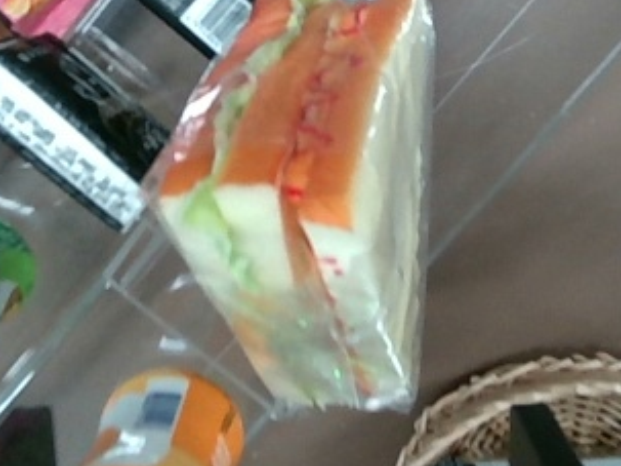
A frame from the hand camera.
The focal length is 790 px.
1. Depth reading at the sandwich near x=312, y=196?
Around 16.1 centimetres.
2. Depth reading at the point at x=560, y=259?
Around 42.8 centimetres.
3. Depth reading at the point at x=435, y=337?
Around 44.6 centimetres.
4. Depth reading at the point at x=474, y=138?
Around 41.0 centimetres.
